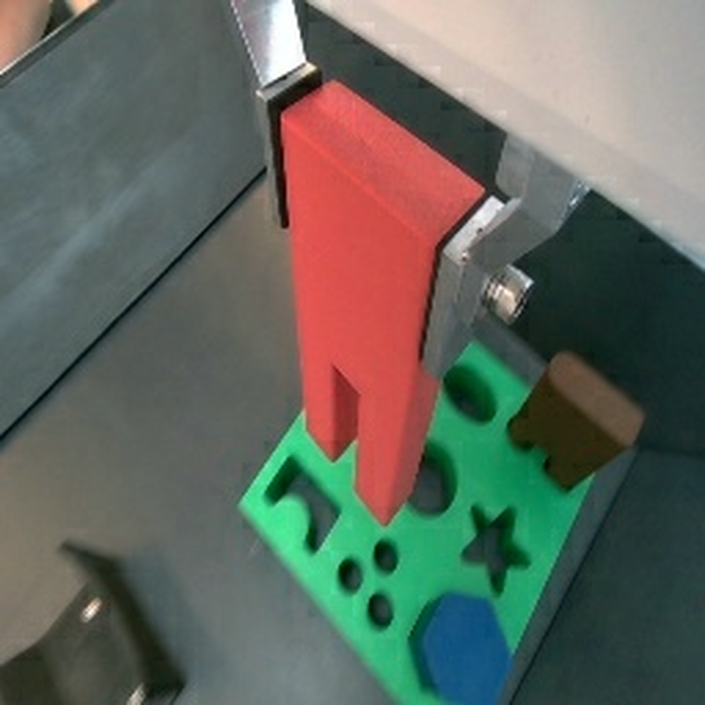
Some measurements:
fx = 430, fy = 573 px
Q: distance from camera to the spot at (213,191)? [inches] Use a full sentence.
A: In camera coordinates, the spot at (213,191) has a depth of 21.3 in.
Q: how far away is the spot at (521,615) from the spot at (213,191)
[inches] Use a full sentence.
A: The distance of the spot at (213,191) from the spot at (521,615) is about 18.9 in.
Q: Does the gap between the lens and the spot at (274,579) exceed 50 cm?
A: nope
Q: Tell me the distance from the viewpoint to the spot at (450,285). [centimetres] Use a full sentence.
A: The spot at (450,285) has a depth from the camera of 10.9 cm.
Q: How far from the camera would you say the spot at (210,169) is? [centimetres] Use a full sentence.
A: The spot at (210,169) appears at a camera distance of 54.0 cm.
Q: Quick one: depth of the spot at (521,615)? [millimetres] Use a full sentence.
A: From the lens, the spot at (521,615) is about 337 mm away.
